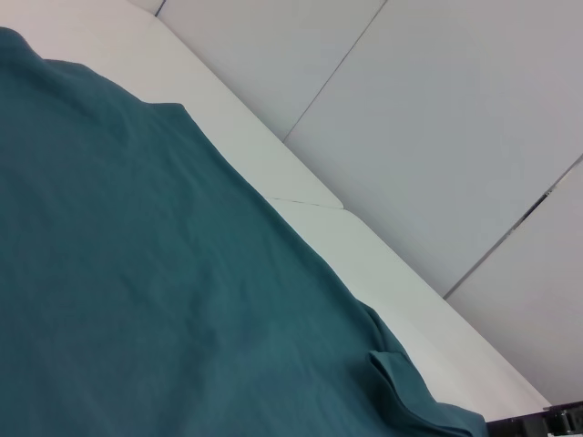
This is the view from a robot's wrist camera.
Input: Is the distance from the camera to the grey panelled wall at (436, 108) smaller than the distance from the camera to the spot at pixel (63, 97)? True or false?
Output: false
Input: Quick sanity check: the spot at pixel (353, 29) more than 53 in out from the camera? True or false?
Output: false
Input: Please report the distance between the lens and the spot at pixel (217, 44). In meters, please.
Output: 1.072 m
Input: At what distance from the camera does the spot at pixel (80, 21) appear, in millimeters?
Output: 765 mm
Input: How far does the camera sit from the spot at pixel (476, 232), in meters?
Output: 0.833 m
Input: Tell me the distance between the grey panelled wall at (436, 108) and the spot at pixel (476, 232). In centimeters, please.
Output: 20.1 cm
